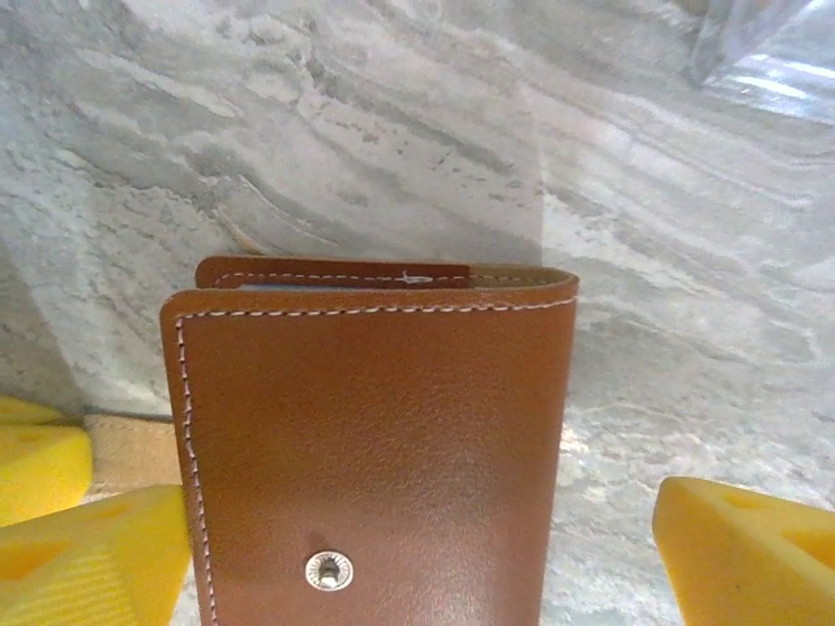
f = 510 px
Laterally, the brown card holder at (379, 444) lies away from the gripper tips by 0.3 inches to the left.
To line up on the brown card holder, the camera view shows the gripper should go up.
